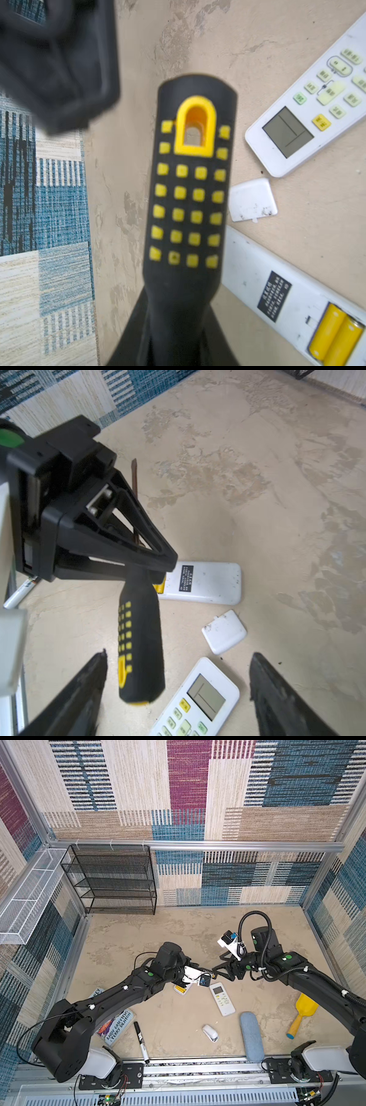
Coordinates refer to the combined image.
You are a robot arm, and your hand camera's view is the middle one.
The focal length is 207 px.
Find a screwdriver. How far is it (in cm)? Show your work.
Pixel: (140, 639)
Edges: (118, 635), (161, 633)
Span in pixels = sqrt((161 - 118)^2 + (635 - 633)^2) = 43 px
Actual span ≈ 2.6 cm
Depth = focal length * actual span / span in pixels = 207 * 2.6 / 43 = 12.5 cm
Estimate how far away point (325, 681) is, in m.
0.223
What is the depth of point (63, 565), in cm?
14.1
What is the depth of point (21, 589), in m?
0.360
